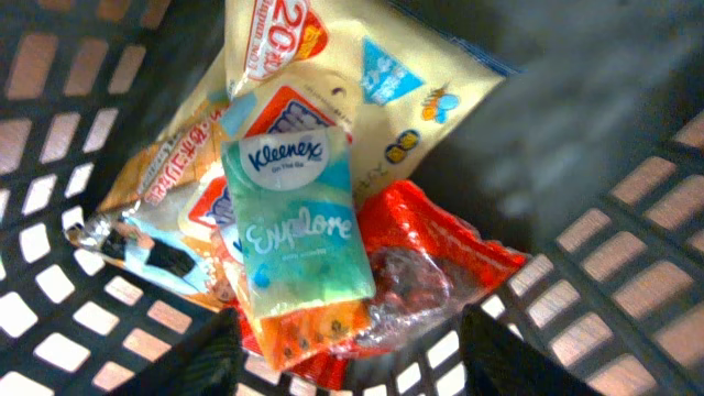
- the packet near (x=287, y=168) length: 7.1 cm.
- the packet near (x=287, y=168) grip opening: 4.7 cm.
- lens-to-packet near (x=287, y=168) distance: 14.6 cm.
